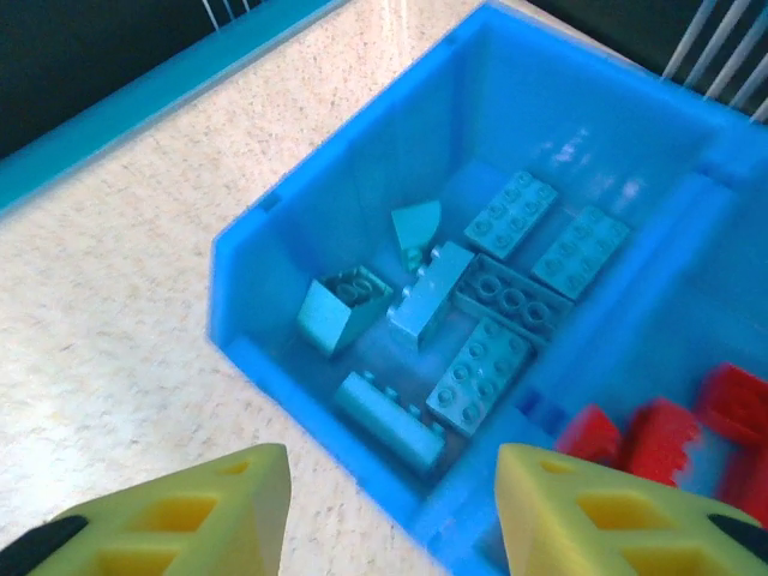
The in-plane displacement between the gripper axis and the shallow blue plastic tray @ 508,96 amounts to 72 mm to the right and 54 mm up.
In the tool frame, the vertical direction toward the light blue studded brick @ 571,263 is down.
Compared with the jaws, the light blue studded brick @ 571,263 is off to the right.
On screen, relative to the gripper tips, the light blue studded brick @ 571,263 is higher.
